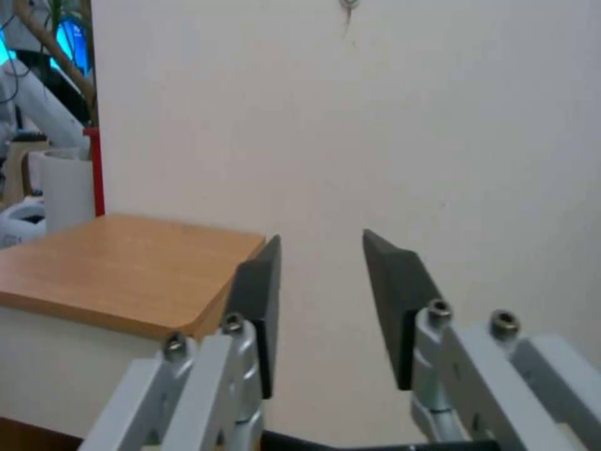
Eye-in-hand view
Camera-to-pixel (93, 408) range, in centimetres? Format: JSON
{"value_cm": 45.3}

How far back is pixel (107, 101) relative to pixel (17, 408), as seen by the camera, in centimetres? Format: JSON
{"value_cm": 21.4}

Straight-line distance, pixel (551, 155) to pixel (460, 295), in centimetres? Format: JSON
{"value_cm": 26.6}

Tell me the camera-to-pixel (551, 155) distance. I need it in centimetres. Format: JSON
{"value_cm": 57.8}

